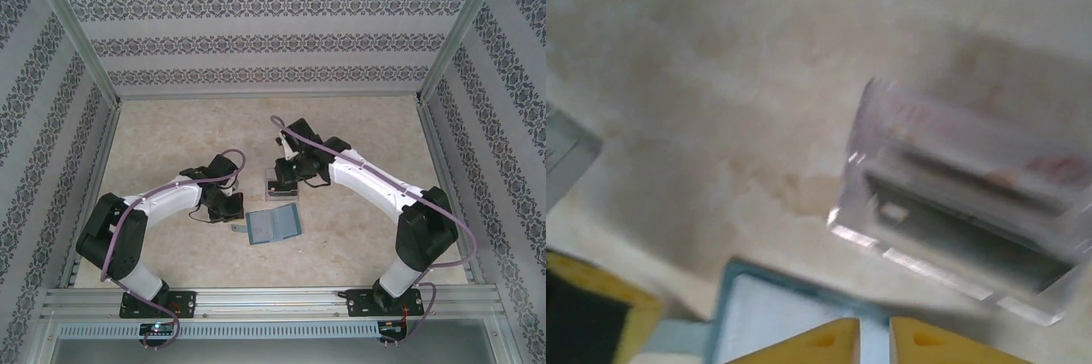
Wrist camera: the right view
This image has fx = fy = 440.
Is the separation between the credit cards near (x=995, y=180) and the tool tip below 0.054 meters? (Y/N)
N.
